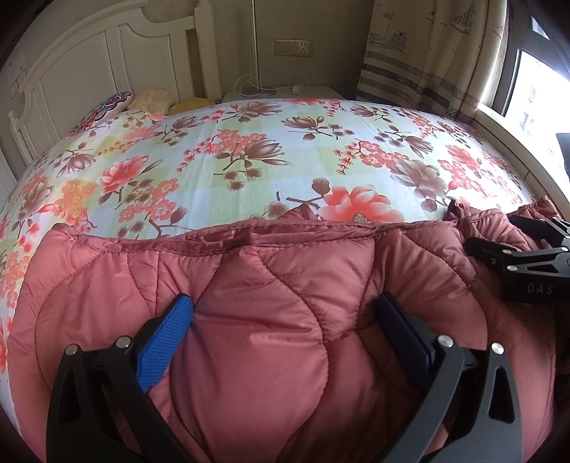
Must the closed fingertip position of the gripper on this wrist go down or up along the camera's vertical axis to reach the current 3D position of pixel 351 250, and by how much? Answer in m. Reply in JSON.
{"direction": "up", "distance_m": 0.026}

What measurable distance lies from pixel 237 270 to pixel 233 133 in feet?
0.741

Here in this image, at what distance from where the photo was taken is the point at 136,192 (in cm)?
19.9

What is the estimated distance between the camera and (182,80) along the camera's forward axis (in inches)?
29.24

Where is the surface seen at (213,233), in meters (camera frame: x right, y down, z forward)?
(-0.039, -0.001, 0.117)

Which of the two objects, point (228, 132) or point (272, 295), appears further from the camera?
point (228, 132)

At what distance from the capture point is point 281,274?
0.099m

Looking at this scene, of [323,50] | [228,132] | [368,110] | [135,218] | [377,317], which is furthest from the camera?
[323,50]

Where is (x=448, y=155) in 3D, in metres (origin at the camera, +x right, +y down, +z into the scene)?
(0.259, -0.124, 0.258)

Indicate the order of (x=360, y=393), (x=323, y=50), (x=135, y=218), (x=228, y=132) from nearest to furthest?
(x=360, y=393)
(x=135, y=218)
(x=228, y=132)
(x=323, y=50)

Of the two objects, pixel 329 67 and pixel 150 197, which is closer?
pixel 150 197

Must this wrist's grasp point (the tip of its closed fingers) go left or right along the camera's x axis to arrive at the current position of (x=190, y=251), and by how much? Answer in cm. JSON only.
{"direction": "left", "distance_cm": 5.1}

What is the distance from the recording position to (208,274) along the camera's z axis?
10.6cm

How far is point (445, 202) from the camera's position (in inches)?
7.49

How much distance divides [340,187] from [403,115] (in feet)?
0.998

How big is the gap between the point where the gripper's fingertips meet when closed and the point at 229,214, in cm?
8.2

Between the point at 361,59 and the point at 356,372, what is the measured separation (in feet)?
4.024

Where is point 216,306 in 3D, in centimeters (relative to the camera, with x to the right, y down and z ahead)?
(-3.1, 3.3, 9.5)

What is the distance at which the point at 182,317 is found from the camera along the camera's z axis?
0.090 m

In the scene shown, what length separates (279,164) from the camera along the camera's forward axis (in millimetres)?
218

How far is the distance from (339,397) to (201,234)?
4.30 inches

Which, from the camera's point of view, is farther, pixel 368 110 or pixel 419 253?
pixel 368 110

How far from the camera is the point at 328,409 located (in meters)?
0.070

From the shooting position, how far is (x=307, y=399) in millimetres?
73

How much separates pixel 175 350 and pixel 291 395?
2.13 inches

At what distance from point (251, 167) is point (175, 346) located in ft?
0.588

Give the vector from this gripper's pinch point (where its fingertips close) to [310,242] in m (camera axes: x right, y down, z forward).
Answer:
(0.014, -0.031, -0.019)
